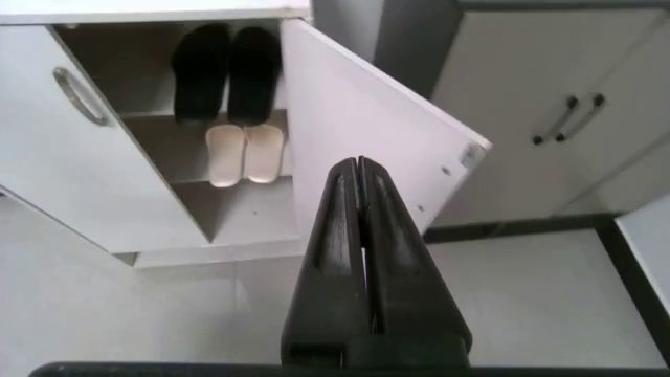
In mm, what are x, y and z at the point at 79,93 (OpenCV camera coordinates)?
(-343, -128, 464)

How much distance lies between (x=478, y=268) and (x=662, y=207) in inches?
23.18

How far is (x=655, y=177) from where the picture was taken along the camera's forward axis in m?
0.952

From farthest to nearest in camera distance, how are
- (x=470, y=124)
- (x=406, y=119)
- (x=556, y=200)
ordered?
(x=556, y=200) → (x=470, y=124) → (x=406, y=119)

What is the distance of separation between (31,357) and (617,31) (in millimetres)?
1548

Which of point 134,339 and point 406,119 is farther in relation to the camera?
point 134,339

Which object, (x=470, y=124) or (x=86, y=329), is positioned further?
(x=86, y=329)

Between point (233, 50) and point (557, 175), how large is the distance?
2.697 ft

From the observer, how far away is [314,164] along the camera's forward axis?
0.627 metres

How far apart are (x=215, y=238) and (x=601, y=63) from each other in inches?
38.02

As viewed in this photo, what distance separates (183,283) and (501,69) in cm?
105.0

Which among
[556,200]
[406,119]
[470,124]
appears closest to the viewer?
[406,119]

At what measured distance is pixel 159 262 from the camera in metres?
1.082

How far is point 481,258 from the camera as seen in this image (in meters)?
1.195

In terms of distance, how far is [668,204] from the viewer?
1060 mm

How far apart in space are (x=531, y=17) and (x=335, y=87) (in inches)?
10.99

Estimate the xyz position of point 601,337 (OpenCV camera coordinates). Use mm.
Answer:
(887, 494, 1124)

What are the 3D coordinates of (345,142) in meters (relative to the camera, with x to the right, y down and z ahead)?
(0.020, -0.065, 0.502)

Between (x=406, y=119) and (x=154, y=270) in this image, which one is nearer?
(x=406, y=119)

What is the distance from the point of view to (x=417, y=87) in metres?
0.594

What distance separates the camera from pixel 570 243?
1231 millimetres

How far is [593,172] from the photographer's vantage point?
2.885ft

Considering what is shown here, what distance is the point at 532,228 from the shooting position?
1.207 meters
